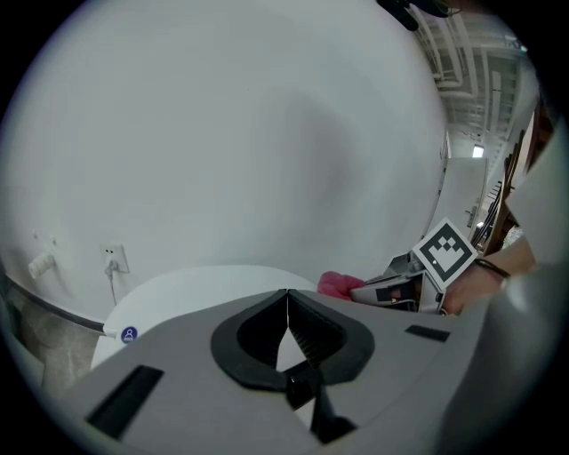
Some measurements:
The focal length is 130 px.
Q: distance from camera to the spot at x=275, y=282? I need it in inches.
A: approximately 9.2 in
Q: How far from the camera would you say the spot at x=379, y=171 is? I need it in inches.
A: approximately 17.8 in
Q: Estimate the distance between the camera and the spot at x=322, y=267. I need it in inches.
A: approximately 19.1 in
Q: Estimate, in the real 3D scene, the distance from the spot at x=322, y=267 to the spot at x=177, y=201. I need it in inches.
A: approximately 19.2 in
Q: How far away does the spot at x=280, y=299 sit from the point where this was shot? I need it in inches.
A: approximately 3.6 in
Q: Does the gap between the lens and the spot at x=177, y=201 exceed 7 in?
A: yes
